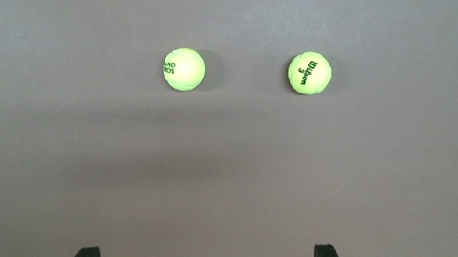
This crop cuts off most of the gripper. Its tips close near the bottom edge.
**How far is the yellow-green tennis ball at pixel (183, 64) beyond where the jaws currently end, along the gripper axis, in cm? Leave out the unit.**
41.0

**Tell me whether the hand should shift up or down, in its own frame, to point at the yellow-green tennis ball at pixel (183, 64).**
up

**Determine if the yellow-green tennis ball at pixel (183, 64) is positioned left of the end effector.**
Yes.

